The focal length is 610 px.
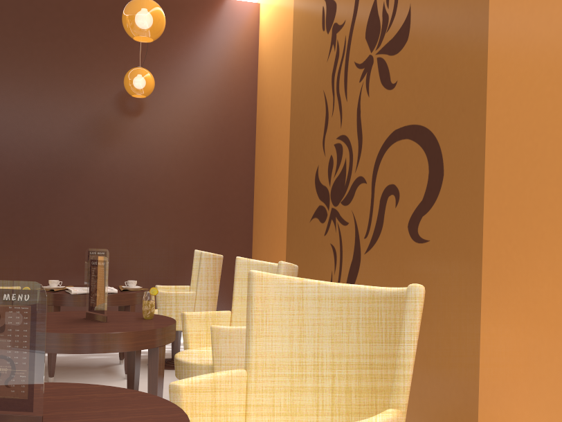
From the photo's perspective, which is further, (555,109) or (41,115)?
(41,115)

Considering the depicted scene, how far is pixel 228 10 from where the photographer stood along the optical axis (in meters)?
6.93

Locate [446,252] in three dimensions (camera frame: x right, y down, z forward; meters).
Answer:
(0.73, 0.18, 2.69)

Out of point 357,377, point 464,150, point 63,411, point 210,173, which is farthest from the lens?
point 210,173

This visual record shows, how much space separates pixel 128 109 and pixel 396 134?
4062mm

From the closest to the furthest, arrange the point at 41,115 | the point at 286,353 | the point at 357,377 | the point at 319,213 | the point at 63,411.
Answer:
the point at 63,411 < the point at 357,377 < the point at 286,353 < the point at 319,213 < the point at 41,115

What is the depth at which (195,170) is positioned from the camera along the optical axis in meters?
6.76

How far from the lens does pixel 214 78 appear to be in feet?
22.5

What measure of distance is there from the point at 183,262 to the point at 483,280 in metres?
4.68

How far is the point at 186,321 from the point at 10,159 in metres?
3.50

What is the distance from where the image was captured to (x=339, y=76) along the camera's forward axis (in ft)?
13.8

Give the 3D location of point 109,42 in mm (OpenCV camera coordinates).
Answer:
(-1814, -1772, 6553)

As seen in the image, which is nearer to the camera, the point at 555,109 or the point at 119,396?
the point at 119,396

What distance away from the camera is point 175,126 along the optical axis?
6724mm

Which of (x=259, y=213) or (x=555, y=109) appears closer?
(x=555, y=109)

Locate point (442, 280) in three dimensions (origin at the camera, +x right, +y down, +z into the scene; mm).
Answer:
(717, 310, 2708)

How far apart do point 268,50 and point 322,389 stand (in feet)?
16.3

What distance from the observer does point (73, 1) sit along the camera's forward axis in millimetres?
6452

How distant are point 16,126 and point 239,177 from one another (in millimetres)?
2331

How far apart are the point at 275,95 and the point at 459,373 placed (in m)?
4.07

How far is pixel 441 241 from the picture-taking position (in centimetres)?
274

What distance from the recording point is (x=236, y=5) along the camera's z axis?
6952 millimetres

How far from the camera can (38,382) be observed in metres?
1.38
